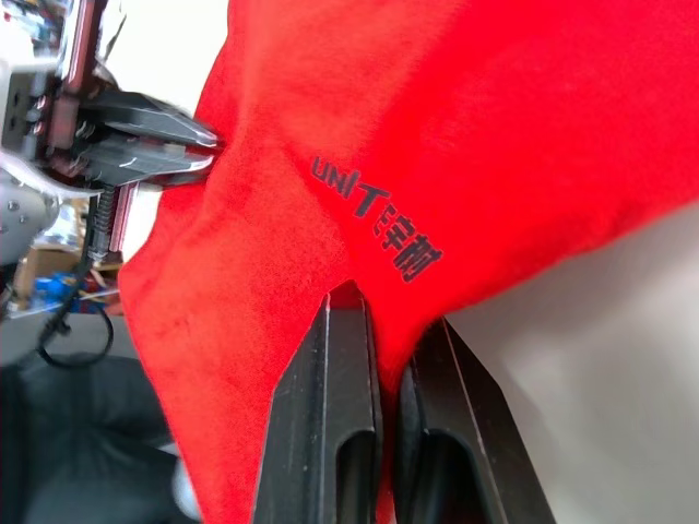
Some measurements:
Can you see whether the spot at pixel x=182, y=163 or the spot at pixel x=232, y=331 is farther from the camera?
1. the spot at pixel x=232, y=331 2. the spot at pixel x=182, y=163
2
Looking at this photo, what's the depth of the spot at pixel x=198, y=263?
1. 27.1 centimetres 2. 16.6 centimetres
2
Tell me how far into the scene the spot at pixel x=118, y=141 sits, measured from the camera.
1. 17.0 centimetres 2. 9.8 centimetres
1
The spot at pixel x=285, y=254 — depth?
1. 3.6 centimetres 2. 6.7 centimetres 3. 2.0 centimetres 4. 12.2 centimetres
4
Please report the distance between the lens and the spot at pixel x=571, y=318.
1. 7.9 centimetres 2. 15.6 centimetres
1
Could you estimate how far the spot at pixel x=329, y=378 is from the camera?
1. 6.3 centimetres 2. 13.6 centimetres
1
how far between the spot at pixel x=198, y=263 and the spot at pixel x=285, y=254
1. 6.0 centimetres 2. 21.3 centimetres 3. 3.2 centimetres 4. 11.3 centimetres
1
